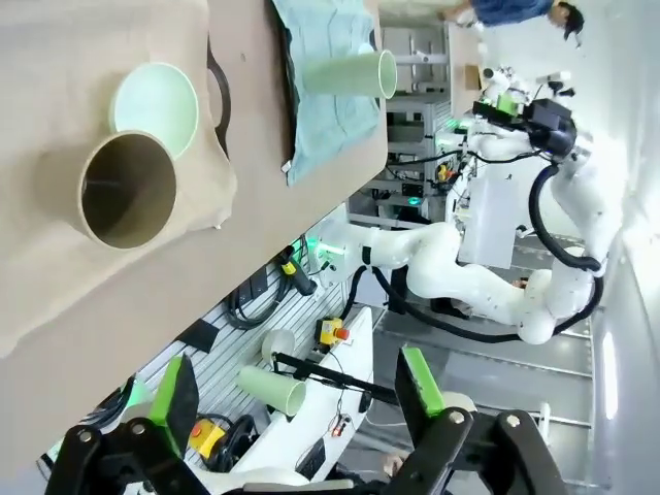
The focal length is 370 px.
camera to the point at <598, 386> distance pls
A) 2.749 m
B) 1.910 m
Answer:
A) 2.749 m
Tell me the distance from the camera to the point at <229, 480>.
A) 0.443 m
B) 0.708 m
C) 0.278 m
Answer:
A) 0.443 m
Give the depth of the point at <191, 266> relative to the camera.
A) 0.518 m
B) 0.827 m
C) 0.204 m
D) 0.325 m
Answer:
A) 0.518 m
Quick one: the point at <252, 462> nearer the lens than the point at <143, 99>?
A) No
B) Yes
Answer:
A) No
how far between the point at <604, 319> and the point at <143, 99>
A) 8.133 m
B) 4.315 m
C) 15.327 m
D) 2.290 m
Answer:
B) 4.315 m
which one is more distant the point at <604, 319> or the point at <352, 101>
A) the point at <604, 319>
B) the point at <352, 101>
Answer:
A) the point at <604, 319>
